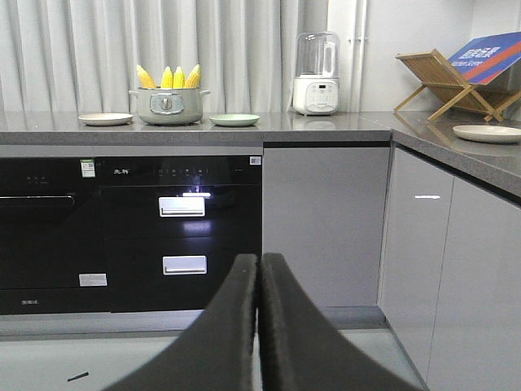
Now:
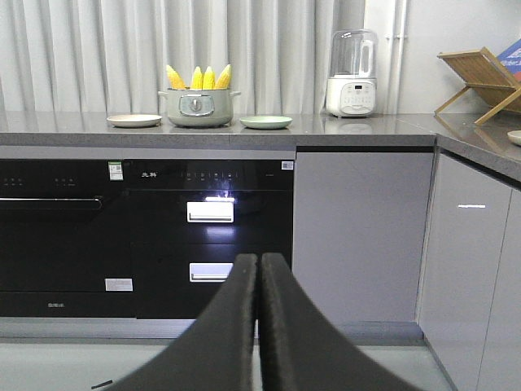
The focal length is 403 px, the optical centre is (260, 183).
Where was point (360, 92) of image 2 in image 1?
[324, 91]
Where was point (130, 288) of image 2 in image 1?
[104, 283]
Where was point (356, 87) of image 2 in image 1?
[320, 86]
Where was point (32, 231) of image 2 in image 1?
[4, 229]
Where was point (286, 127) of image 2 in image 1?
[254, 124]
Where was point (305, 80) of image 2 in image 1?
[273, 80]
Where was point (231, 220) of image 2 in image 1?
[203, 214]
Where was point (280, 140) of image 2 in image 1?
[248, 136]
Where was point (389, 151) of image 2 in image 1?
[349, 146]
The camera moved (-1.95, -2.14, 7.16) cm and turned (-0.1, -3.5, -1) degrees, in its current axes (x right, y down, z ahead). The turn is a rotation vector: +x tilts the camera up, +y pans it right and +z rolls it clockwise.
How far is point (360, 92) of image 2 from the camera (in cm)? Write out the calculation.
Same point in image 1: (324, 91)
Lens distortion: small
Corrected for the turn = (324, 91) rotated by (0.1, 3.5, 1) degrees = (351, 91)
Shift in x = 351 − 360 = -9 px, too small to triangulate
Depth by eye ≈ 170.6 cm
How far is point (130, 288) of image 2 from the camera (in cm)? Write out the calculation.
Same point in image 1: (104, 283)
Lens distortion: small
Corrected for the turn = (104, 283) rotated by (0.1, 3.5, 1) degrees = (130, 278)
Shift in y = 278 − 288 = -10 px
Pixels from centre = 278 − 183 = 95 px
Depth = (focal length × move down − pixels from centre × move ahead) / shift = (403 × (-2.14) − 95 × 7.16) / (-10) = (-862.42 − 680.2) / (-10) = -1542.62 / (-10) = 154.3 cm
